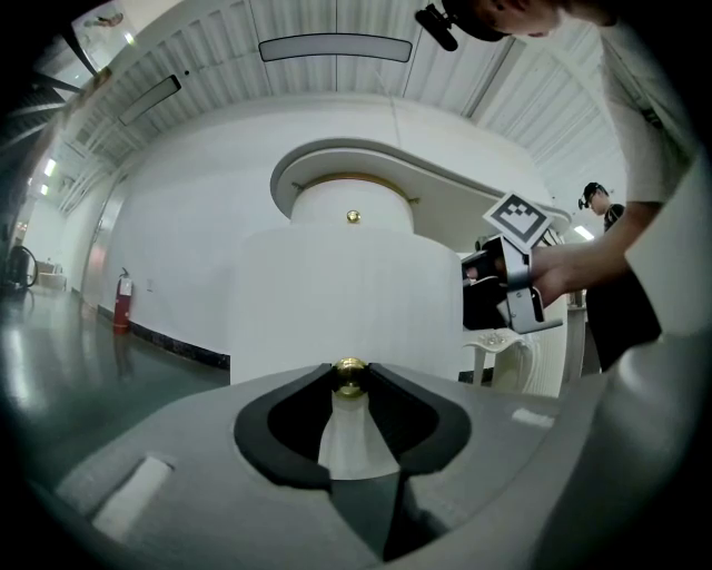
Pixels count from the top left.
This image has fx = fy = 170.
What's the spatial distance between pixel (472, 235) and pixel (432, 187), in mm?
around 373 mm

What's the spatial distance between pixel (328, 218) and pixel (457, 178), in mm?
around 349 mm

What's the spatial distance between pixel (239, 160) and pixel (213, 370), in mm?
around 1421 mm

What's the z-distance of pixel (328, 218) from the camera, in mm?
around 337 mm

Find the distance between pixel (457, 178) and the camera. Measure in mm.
around 352 mm

